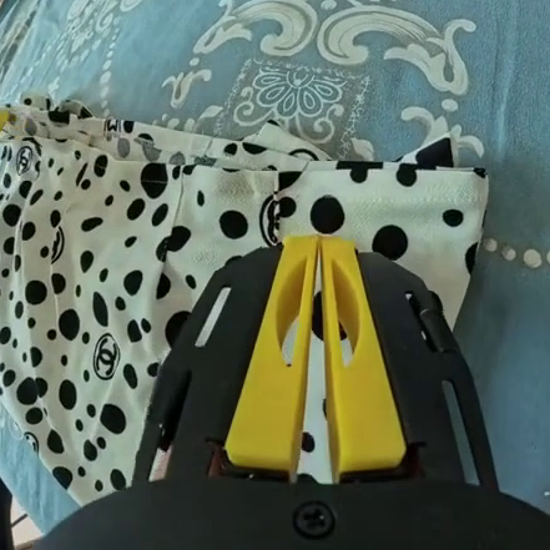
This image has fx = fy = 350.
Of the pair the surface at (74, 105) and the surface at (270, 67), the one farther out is the surface at (74, 105).
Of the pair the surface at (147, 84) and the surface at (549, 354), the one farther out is the surface at (147, 84).
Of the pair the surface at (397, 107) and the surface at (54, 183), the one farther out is the surface at (54, 183).
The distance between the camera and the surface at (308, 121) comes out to 25.9 cm.
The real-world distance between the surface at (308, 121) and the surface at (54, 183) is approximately 29.3 cm.
